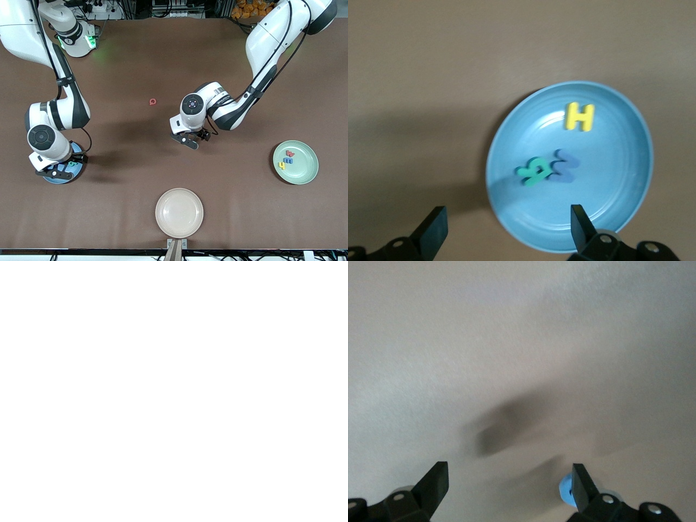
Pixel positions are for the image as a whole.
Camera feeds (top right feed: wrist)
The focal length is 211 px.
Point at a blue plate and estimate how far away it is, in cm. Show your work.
Location: (620, 218)
Edge pixels: (490, 202), (648, 128)
Span in pixels = sqrt((648 - 490)**2 + (202 - 128)**2) = 174 px
Physical span ~ 19.7 cm
Distance from the camera = focal length * physical span / span in pixels = 211 * 19.7 / 174 = 23.9 cm
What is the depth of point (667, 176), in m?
0.292
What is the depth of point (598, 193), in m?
0.265
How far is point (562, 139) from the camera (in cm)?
24.8
